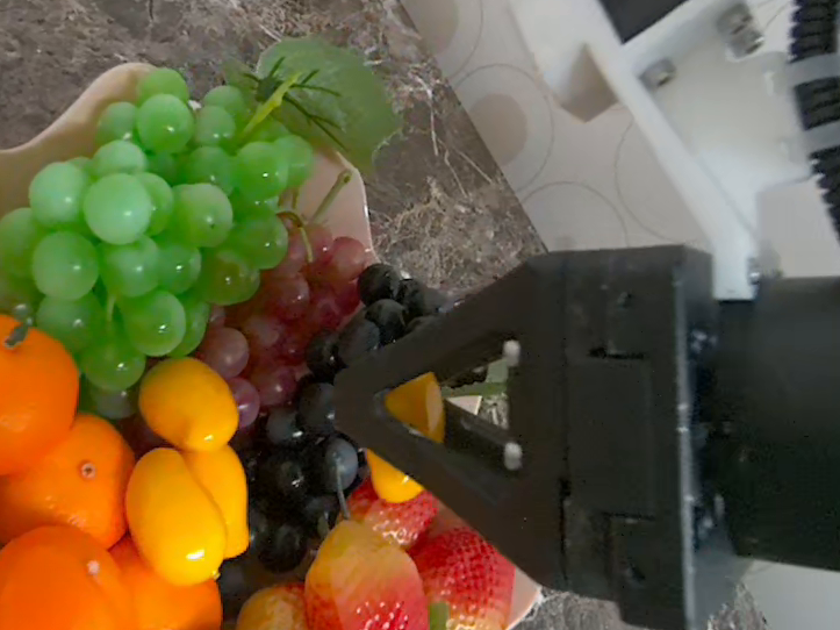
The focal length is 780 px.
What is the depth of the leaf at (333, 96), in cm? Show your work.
True size ≈ 5.8 cm
Edge pixels: (264, 53), (395, 134)
Size in the image = √((395 − 264)² + (134 − 53)²) = 154 px
Depth = focal length × true size / size in the image = 780 × 5.8 / 154 = 29.4 cm
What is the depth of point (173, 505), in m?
0.225
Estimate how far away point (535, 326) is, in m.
0.162
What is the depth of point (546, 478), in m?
0.157
